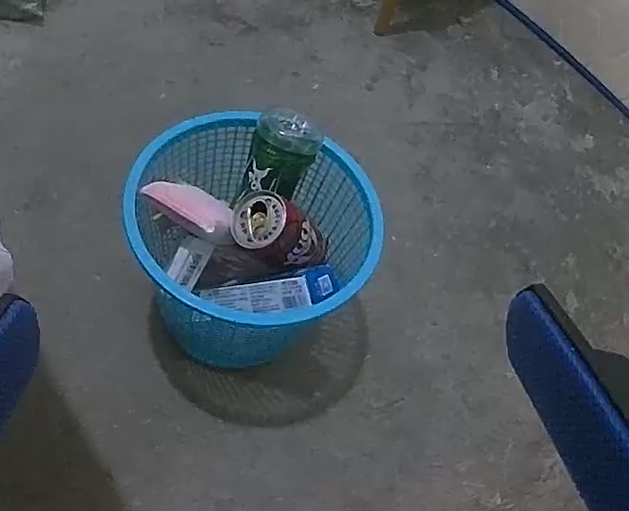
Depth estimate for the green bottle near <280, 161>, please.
The photo places the green bottle near <280, 161> at a depth of 58 centimetres.

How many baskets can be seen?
One

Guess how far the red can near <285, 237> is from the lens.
The z-distance from the camera to the red can near <285, 237> is 55 centimetres.

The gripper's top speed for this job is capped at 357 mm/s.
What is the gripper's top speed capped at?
357 mm/s

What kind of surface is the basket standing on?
It is standing on a bare grey concrete floor.

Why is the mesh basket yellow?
It isn't yellow; it's blue.

